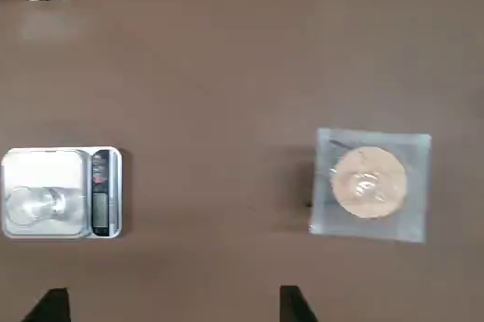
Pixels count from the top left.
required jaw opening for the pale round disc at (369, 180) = 8.4 centimeters
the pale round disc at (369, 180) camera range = 40.8 centimeters
